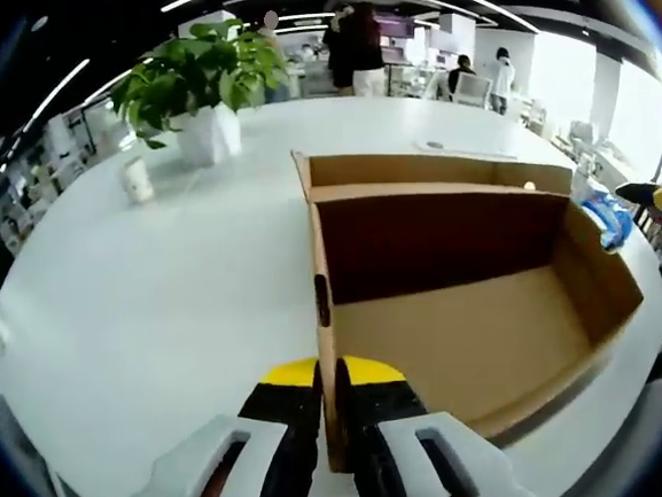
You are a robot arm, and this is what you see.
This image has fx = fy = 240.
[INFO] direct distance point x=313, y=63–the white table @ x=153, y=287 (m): 3.122
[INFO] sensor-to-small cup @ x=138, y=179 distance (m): 0.344
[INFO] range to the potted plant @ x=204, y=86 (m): 0.309
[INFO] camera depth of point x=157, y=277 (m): 0.240
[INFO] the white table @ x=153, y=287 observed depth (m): 0.229
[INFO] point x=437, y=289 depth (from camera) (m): 0.198
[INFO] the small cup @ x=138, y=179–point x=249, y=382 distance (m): 0.430
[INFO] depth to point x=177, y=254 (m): 0.266
